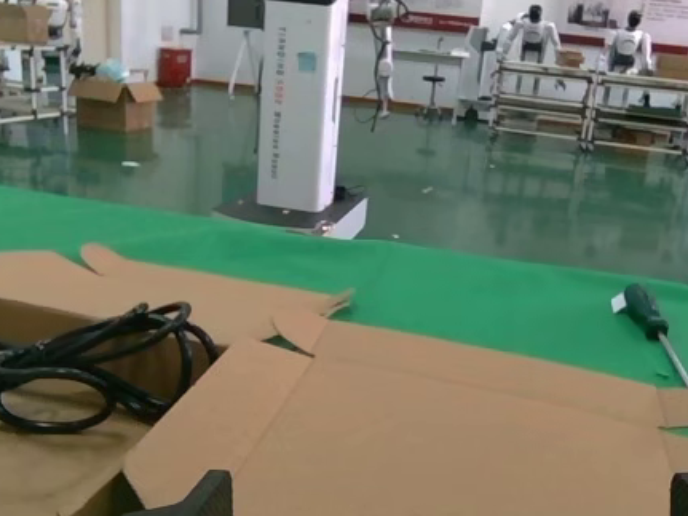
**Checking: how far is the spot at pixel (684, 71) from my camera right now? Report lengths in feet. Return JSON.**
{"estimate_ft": 17.1}

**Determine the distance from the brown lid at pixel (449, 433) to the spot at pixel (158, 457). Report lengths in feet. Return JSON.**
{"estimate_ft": 0.6}

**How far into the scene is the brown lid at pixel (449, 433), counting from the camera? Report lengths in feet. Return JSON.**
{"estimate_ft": 1.3}

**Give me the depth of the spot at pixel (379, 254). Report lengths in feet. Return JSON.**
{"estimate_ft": 2.6}

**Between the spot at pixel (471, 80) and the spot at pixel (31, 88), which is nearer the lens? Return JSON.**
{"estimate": "spot at pixel (31, 88)"}

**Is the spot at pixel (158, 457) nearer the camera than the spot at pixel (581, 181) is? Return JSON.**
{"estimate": true}

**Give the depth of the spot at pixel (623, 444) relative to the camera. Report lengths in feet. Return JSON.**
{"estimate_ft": 1.4}

